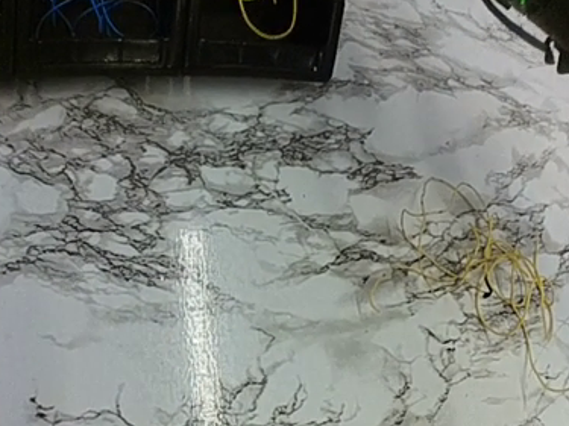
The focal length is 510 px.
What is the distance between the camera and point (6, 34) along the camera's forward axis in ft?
1.00

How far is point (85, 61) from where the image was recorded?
0.34m

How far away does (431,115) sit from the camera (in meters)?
0.46

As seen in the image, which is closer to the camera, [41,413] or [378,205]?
[41,413]

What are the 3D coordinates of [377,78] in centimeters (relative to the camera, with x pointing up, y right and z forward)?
(12.7, 8.4, 46.2)

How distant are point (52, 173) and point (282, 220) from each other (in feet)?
0.55

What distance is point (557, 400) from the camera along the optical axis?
36.6 centimetres

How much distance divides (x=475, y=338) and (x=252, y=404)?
183 millimetres

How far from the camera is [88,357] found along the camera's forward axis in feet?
0.94

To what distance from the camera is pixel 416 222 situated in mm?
402

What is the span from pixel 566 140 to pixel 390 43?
23.4 cm

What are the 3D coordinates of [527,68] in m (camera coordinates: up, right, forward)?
(0.180, 0.290, 0.557)

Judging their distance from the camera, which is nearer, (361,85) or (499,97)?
(361,85)

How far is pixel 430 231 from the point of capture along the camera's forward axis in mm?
402

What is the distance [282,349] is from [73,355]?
13.4 cm

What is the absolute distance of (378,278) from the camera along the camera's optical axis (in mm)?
369

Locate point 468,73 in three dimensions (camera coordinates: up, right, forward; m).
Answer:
(0.152, 0.193, 0.512)

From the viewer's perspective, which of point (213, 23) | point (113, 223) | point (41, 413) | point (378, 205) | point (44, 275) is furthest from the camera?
point (213, 23)

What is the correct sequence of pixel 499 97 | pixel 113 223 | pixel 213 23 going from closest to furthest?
pixel 113 223
pixel 213 23
pixel 499 97

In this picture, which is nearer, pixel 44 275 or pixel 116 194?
pixel 44 275

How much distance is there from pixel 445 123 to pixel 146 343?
0.33 metres

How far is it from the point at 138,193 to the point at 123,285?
66mm

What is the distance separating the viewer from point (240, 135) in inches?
15.29
